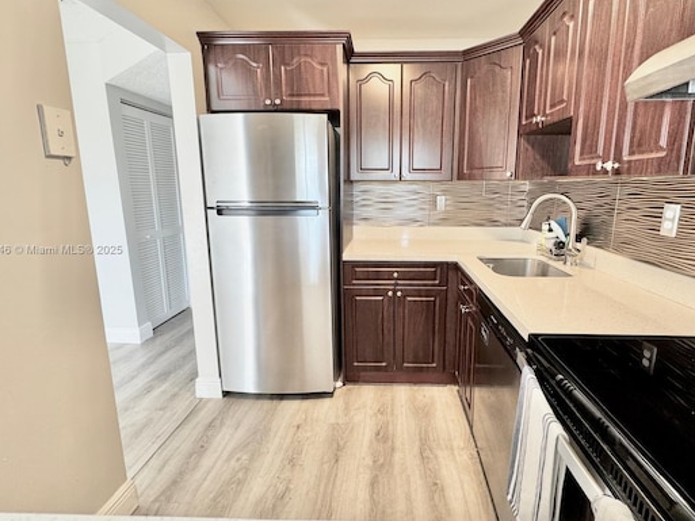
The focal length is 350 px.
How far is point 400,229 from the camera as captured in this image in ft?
9.08

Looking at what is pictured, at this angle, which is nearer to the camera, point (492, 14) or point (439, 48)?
point (492, 14)

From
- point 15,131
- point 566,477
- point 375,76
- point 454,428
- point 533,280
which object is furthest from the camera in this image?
point 375,76

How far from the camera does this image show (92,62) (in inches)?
113

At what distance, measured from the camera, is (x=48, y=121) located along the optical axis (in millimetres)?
1218

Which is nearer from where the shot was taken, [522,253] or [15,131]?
[15,131]

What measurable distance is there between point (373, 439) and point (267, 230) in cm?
130

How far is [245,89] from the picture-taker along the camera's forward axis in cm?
219

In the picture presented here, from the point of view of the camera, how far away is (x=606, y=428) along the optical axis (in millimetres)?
629

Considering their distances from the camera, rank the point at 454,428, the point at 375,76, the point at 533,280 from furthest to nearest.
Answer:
the point at 375,76
the point at 454,428
the point at 533,280

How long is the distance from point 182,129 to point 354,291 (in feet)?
4.54

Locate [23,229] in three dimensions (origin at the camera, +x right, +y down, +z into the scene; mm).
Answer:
(-959, -96, 1164)

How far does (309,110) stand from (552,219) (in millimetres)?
1712

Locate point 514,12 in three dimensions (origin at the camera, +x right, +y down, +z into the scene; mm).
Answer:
(1075, -1590, 2126)

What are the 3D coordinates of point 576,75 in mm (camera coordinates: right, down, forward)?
(974, -787, 1386)

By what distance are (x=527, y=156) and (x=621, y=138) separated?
3.50ft

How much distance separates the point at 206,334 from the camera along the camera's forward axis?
2.35 m

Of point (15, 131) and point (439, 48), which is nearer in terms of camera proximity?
point (15, 131)

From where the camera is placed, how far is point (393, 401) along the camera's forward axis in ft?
7.40

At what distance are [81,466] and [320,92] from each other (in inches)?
81.4

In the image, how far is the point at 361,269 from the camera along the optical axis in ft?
7.45

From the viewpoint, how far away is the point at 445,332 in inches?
89.5

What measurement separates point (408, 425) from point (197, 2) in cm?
272
